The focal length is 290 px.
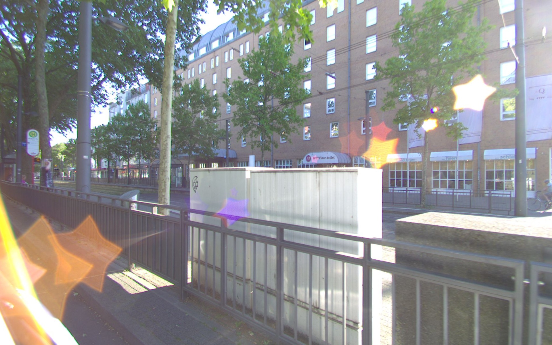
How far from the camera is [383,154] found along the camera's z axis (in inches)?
1130

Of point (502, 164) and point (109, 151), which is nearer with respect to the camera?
point (502, 164)

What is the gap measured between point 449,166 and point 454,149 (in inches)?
59.8

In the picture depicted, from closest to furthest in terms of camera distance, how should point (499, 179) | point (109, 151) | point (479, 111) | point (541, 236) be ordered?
point (541, 236), point (479, 111), point (499, 179), point (109, 151)

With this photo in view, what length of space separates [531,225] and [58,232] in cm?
1376

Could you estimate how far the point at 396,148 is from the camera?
91.4 ft

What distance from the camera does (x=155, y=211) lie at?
432 inches

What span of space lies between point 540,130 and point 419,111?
10.7m

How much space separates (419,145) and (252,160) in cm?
2438

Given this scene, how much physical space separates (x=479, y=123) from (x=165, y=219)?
813 inches

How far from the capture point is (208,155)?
105ft

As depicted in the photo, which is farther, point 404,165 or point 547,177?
point 404,165

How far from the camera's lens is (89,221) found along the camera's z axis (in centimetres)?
533

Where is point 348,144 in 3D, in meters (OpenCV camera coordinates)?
(8.40, -2.90, 31.25)

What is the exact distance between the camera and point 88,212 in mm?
5451

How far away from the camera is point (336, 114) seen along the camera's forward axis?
1279 inches

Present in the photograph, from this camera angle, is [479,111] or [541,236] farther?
[479,111]

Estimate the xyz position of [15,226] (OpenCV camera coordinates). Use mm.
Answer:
(-6784, 1427, 7593)

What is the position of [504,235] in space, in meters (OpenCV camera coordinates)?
(6.37, 1.69, 7.85)

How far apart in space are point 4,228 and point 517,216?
17.3m

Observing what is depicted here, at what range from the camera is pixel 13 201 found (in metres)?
13.4

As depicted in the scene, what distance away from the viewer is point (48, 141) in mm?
12257

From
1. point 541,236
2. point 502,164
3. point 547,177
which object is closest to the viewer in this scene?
point 541,236
